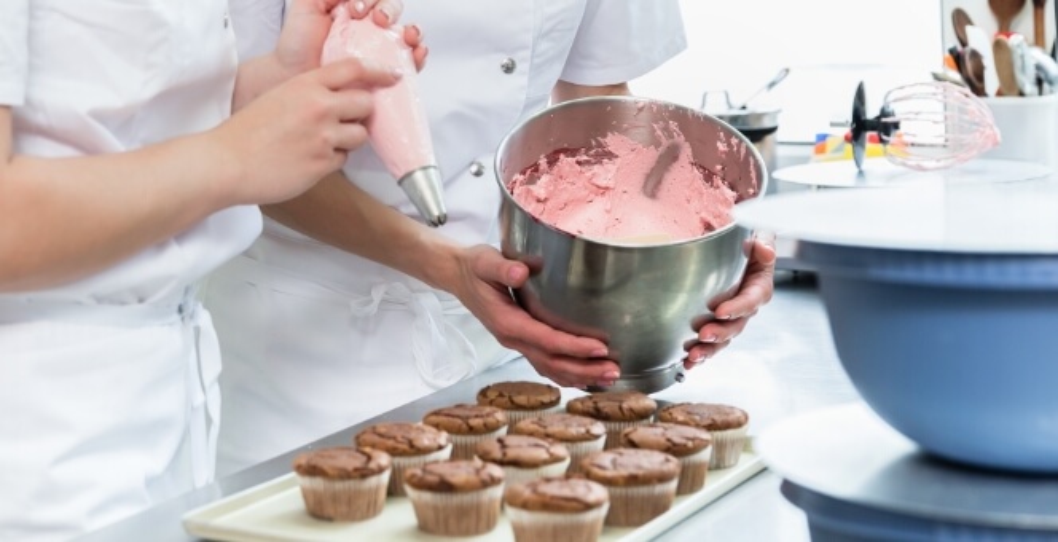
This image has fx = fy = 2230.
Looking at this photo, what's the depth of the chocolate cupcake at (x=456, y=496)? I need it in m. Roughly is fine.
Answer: 1.6m
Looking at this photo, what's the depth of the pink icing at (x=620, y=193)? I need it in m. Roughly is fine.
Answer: 2.1m
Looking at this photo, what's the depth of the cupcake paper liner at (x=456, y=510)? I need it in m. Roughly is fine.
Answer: 1.6m
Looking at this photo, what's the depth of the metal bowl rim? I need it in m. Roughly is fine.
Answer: 2.0m
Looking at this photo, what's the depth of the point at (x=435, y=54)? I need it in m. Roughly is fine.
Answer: 2.2m
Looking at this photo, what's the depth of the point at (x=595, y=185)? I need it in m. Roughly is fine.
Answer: 2.0m
